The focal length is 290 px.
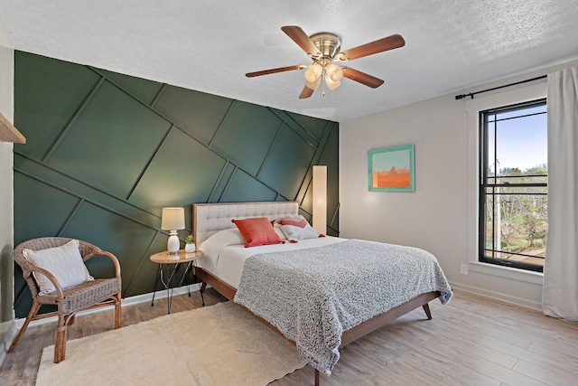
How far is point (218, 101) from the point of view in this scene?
4.08m

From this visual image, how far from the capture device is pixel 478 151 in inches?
146

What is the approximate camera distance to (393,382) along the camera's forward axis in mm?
2016

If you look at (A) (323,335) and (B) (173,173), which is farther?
(B) (173,173)

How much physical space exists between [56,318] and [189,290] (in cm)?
136

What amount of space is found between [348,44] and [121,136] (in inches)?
106

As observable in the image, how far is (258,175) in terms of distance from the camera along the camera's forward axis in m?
4.50

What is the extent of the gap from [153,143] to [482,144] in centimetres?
419

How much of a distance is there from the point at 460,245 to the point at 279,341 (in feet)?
9.17

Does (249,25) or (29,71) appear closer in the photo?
(249,25)

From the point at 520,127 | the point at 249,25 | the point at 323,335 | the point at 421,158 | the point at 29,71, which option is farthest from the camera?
the point at 421,158

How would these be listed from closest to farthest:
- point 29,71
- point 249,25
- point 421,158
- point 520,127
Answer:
point 249,25 → point 29,71 → point 520,127 → point 421,158

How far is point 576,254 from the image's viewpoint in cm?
291

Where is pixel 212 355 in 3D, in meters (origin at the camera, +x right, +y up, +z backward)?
(-0.62, -1.31, -2.33)

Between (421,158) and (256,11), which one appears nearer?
(256,11)

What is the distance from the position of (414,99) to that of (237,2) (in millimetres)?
3086

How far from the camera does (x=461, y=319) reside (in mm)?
2996

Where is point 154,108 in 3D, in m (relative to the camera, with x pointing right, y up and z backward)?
(-1.66, 1.04, -3.57)

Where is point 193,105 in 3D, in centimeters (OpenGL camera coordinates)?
(-128, 117, -386)

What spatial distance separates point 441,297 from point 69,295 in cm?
342

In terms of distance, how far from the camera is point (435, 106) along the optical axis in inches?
162

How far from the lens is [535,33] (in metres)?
2.50

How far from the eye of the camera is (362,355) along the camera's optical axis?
7.72ft
